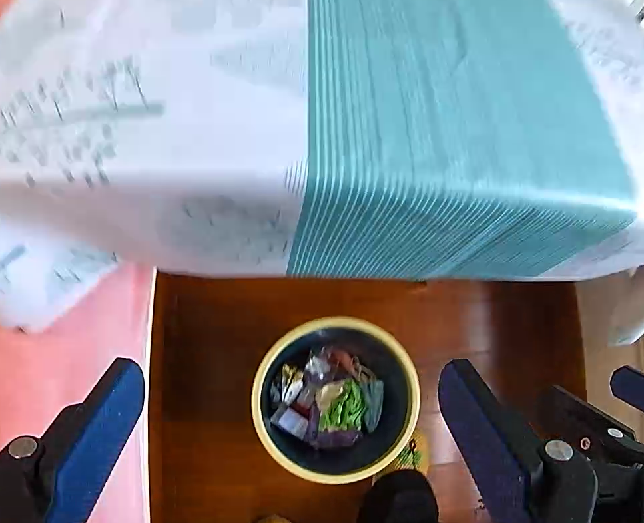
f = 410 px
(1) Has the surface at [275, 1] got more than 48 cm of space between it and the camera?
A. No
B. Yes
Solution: A
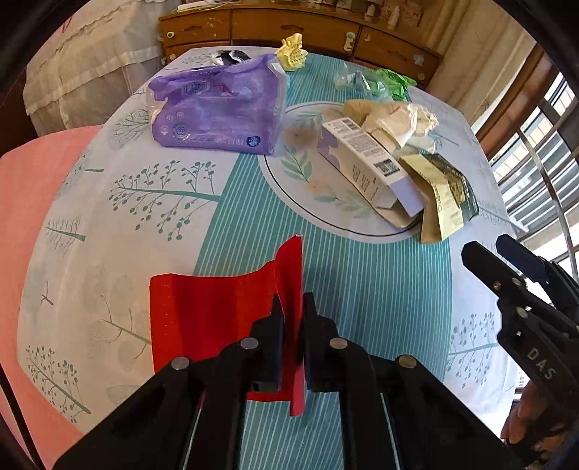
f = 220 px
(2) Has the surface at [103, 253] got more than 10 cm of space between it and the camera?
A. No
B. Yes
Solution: B
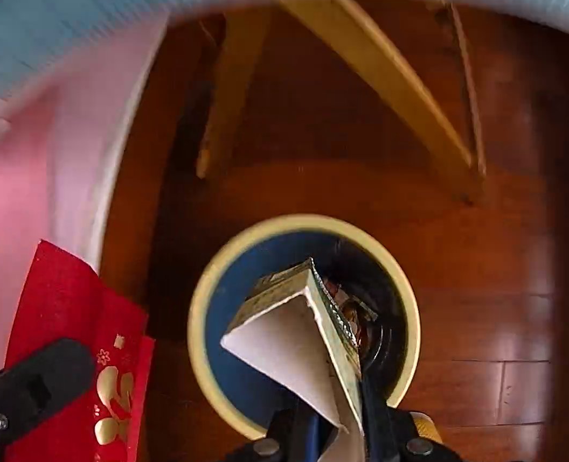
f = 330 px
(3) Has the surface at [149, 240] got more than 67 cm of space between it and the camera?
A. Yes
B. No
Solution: B
